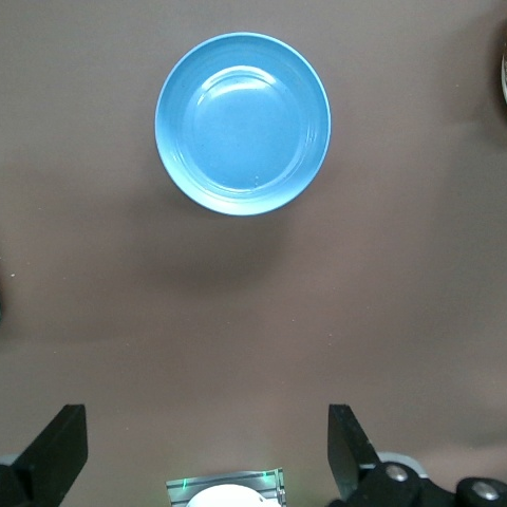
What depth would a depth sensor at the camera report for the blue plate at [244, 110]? Looks like 472 millimetres.
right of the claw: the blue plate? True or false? True.
